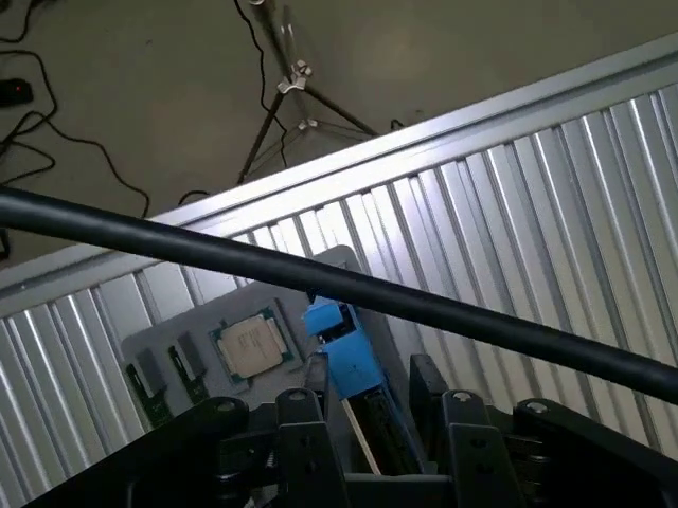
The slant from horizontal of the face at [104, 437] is 0°.
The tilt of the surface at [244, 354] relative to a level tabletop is 5°.
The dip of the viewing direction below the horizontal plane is 88°.
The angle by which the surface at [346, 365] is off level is 2°.
